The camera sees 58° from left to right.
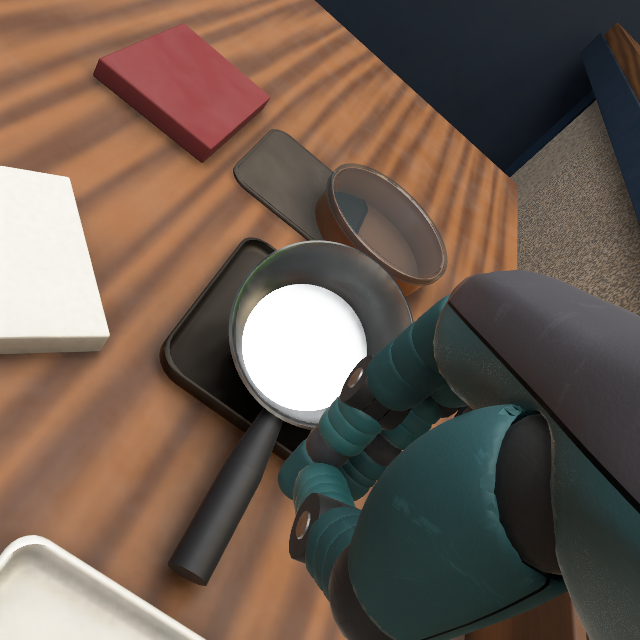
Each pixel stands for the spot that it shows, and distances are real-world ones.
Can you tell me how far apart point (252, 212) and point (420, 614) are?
1.412ft

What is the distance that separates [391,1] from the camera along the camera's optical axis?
2.877 meters

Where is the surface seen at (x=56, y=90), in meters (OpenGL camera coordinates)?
(-0.198, 0.172, -0.432)

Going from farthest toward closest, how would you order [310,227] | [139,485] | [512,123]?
[512,123]
[310,227]
[139,485]

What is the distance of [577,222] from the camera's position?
1.706 meters

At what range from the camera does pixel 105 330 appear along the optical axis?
319 millimetres

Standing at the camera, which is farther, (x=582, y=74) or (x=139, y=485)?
(x=582, y=74)

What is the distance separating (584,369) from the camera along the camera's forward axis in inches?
3.06

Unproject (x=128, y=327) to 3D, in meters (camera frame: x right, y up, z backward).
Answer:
(-0.117, -0.005, -0.351)

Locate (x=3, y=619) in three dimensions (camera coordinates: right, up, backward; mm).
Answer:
(-127, -121, -232)

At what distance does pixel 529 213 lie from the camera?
2.056 metres

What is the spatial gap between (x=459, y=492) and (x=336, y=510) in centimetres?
6.2

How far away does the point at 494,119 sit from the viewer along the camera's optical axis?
307.4cm

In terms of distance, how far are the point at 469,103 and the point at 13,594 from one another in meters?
3.226

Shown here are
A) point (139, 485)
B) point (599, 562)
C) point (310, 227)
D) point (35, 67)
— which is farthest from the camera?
point (310, 227)

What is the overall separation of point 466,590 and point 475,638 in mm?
316

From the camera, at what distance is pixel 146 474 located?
306 millimetres

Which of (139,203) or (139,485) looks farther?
(139,203)

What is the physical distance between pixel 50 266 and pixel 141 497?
137mm

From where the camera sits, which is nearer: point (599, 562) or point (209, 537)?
point (599, 562)

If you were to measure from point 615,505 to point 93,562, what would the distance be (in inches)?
10.39

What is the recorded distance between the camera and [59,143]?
1.324 feet

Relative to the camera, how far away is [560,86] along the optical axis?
2.898 metres
